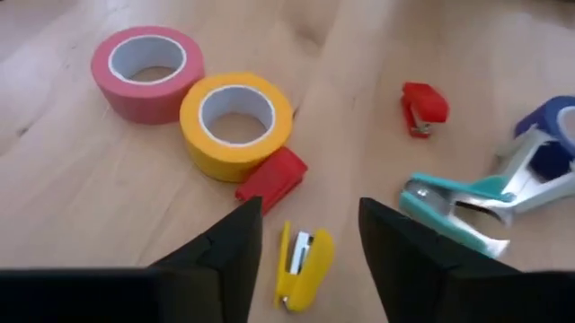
distance from fingertips to the pink tape at (147, 73)? A rough figure will do. 0.15 meters
Is the teal stapler remover at (435, 213) on the left or right of the gripper as seen in the photo? right
What planar move lines the claw up with the small yellow stapler at (301, 260), no forward motion? A rough figure will do. left: 0.00 meters, then down: 0.04 meters
how much further does the gripper need to advance to be level with the blue tape roll at (554, 146)
A rough figure will do. 0.08 meters
How much distance separates the camera from the teal stapler remover at (435, 213)? A rough figure will do. 0.16 meters
Identify whether the end effector should move up or down in the wrist image to point at the yellow tape at (235, 121). up
I want to know how far the red stapler at (272, 179) is from the camera. A rough figure will do. 0.15 meters
